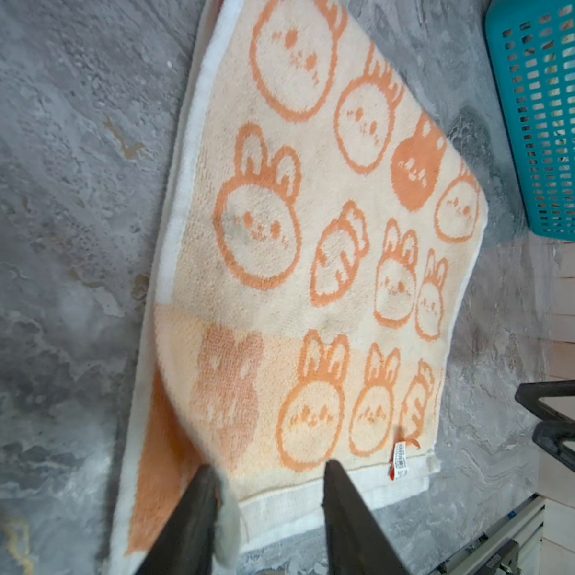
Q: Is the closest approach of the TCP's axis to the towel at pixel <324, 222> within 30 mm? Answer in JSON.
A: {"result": false}
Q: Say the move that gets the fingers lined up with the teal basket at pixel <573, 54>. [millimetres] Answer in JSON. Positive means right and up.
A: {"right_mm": 263, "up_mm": 137}
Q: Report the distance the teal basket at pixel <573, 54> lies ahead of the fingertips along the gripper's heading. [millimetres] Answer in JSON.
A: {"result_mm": 266}
